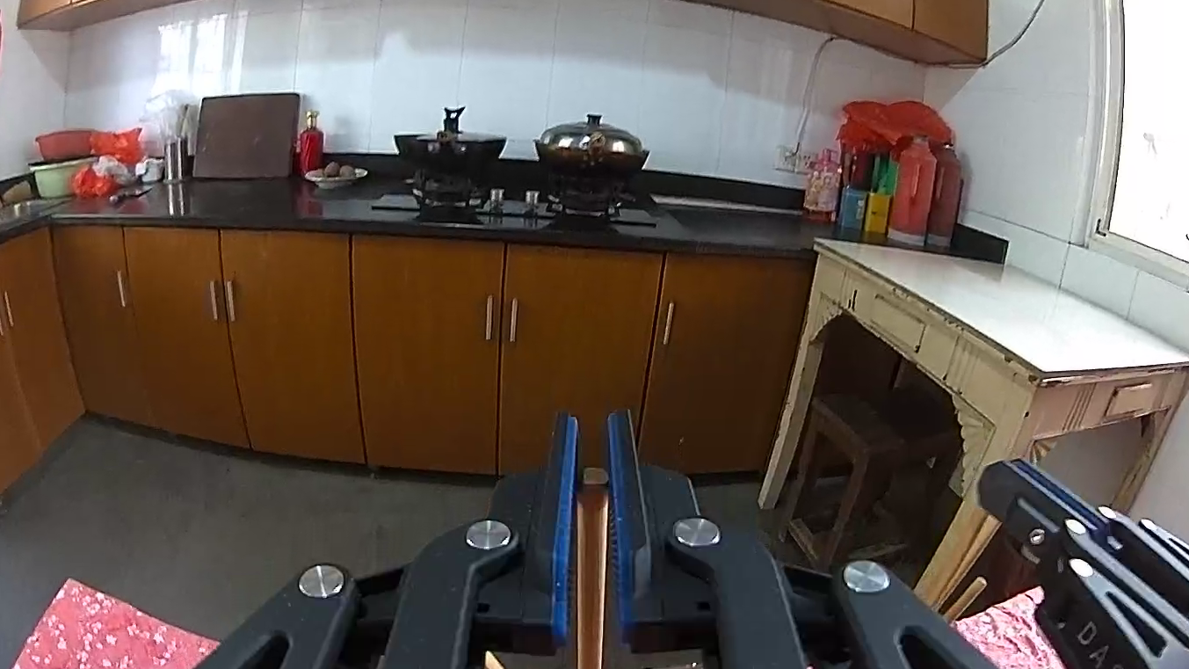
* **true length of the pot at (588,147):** 11 inches
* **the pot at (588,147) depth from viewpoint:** 53 inches
